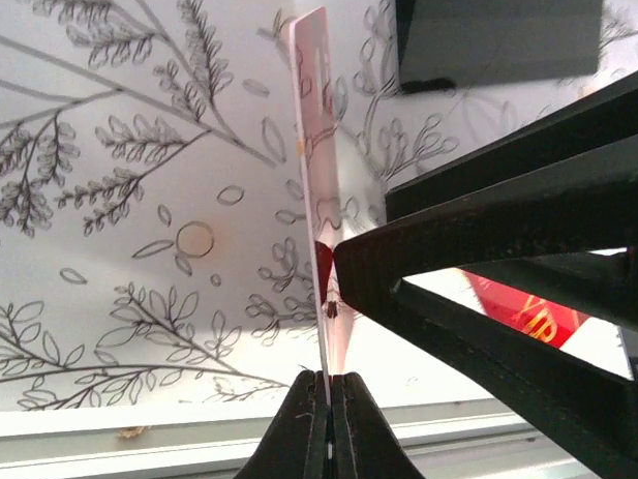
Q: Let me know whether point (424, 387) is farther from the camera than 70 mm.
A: yes
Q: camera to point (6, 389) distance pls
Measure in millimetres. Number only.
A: 99
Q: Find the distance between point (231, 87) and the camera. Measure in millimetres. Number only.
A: 104
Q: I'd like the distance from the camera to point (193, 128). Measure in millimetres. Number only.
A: 103
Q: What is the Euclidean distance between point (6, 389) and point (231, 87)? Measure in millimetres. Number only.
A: 84
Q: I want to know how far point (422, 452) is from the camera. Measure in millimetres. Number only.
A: 176
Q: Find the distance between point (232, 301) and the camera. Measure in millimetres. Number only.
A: 117
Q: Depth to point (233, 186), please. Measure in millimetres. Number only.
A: 110
